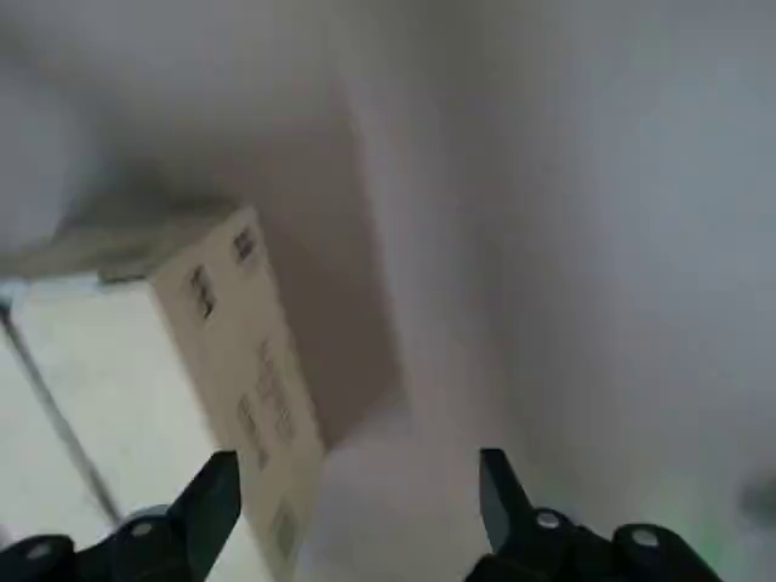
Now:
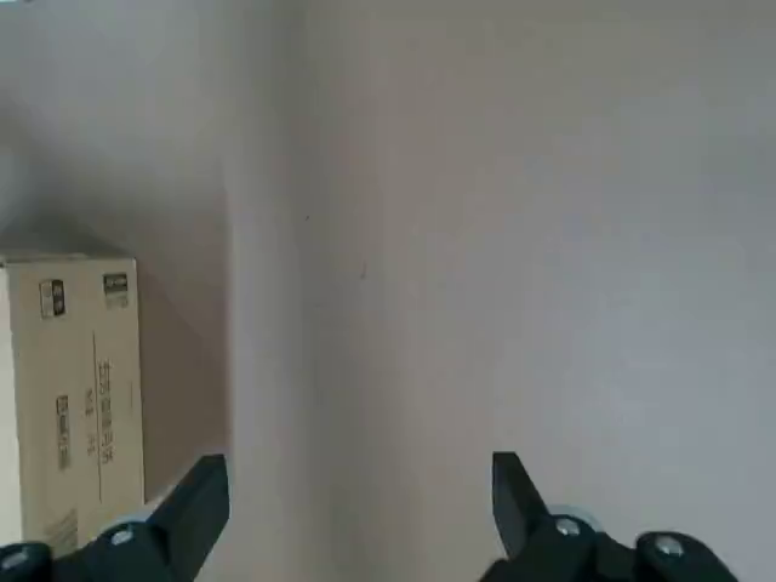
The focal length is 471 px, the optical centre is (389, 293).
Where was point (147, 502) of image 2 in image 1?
[328, 455]
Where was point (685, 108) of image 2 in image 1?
out of view
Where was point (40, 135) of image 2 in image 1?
[90, 66]
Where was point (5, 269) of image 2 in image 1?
[147, 281]
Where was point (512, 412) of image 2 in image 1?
[750, 310]
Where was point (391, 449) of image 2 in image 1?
[594, 370]
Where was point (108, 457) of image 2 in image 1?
[291, 434]
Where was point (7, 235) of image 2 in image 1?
[98, 206]
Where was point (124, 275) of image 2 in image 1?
[248, 230]
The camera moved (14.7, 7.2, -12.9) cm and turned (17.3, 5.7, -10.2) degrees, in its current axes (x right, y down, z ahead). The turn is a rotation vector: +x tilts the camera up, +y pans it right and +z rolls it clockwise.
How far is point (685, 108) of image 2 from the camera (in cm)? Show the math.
Same point in image 1: out of view, so can't triangulate
Estimated depth ≈ 56.6 cm
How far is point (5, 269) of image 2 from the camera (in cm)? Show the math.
Same point in image 1: (147, 281)
Lens distortion: small
With the camera's turn undone = (147, 281) rotated by (-17.3, -5.7, 10.2) degrees = (71, 378)
Parallax in y = 378 − 269 = 109 px
Pixels from centre = 378 − 293 = 85 px
Depth = (focal length × move down − pixels from centre × move ahead) ÷ parallax = (471 × 7.2 − 85 × (-12.9)) ÷ 109 = (3391.2 − (-1096.5)) ÷ 109 = 4487.7 ÷ 109 = 41.2 cm
